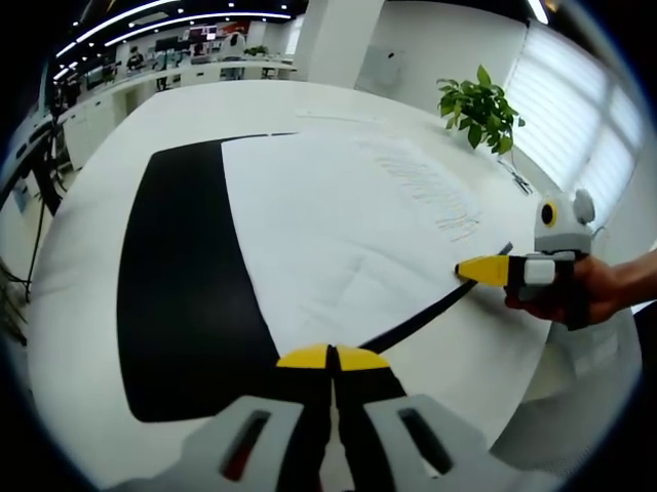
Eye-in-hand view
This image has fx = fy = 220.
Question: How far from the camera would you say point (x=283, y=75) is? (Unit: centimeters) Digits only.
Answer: 235.6

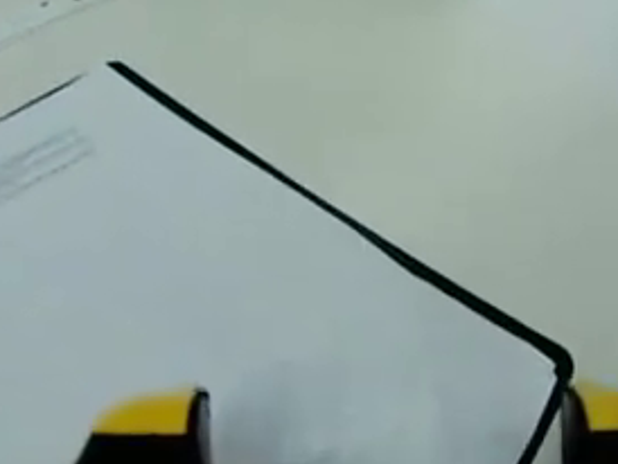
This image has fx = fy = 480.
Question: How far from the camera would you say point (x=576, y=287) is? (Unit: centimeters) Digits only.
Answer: 19.6

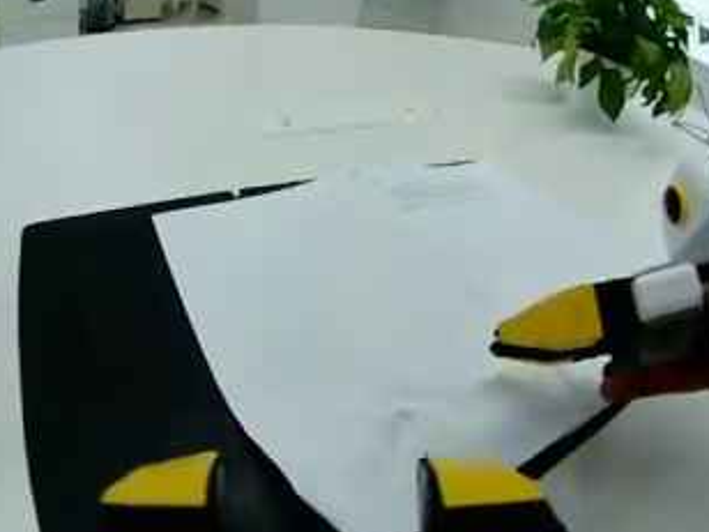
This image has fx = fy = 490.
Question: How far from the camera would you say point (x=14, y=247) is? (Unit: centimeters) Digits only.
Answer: 30.2

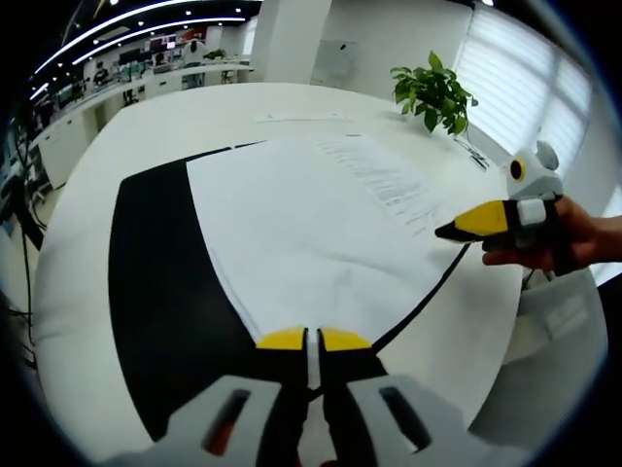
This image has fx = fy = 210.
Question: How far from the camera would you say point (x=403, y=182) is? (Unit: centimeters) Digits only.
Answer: 29.8

